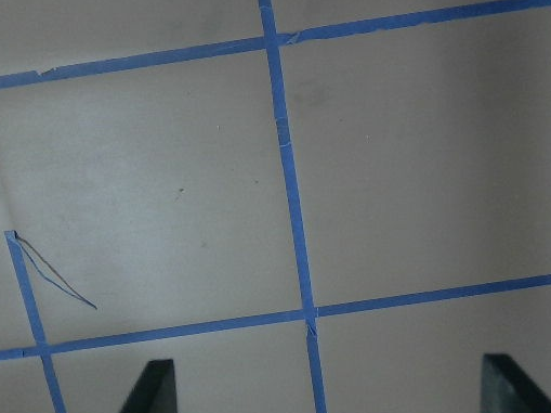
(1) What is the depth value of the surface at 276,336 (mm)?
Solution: ~468 millimeters.
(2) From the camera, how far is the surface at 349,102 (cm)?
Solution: ~41 centimeters.
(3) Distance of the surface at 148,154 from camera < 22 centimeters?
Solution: No.
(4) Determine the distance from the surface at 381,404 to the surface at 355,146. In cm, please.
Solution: ~25 centimeters.
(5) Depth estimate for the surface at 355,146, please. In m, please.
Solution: ~0.42 meters.
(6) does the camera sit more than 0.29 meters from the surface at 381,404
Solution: Yes.
